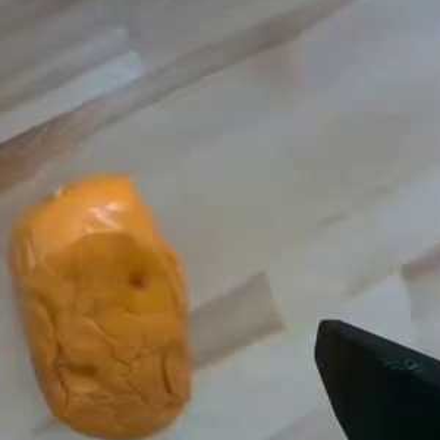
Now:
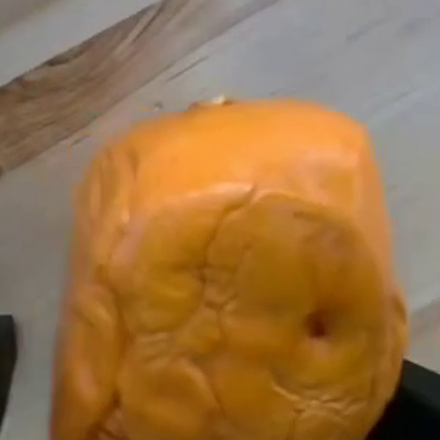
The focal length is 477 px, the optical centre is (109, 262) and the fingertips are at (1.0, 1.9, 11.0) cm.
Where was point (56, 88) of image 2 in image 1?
out of view
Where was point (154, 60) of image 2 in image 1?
[53, 149]
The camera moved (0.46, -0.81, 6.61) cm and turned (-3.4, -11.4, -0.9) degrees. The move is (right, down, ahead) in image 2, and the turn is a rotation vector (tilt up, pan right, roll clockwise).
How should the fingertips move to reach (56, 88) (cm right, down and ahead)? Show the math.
Match in image 1: out of view, so can't triangulate
Depth by eye ≈ 9.3 cm
Right of the camera = (x - centre x) × depth / focal length = (56 - 109) × 9.3 / 477 = -1.0 cm
Down from the camera = (y - centre y) × depth / focal length = (88 - 262) × 9.3 / 477 = -3.4 cm
From the fingertips = (right, down, depth) - fingertips = (-1.0, -3.4, 9.3) - (1.0, 1.9, 11.0) = (-2.0, -5.3, -1.7) cm
Would closing now pinch that exact spot? no
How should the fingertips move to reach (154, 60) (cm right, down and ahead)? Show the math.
Match in image 1: (53, 149)
Lens distortion: small
With the camera's turn undone = (53, 149) rotated by (3.4, 11.4, 0.9) degrees = (150, 119)
Parallax in y = 119 - 60 = 59 px
Pixels from centre = 119 - 262 = -143 px
Depth = (focal length × move down - pixels from centre × move ahead) / parallax = (477 × (-0.81) - (-143) × 6.61) / 59 = (-386.37 - (-945.23)) / 59 = 558.86 / 59 = 9.5 cm
Right of the camera = (x - centre x) × depth / focal length = (154 - 109) × 9.5 / 477 = 0.9 cm
Down from the camera = (y - centre y) × depth / focal length = (60 - 262) × 9.5 / 477 = -4.0 cm
From the fingertips = (right, down, depth) - fingertips = (0.9, -4.0, 9.5) - (1.0, 1.9, 11.0) = (-0.1, -5.9, -1.5) cm
Would closing now pinch that exact spot? no
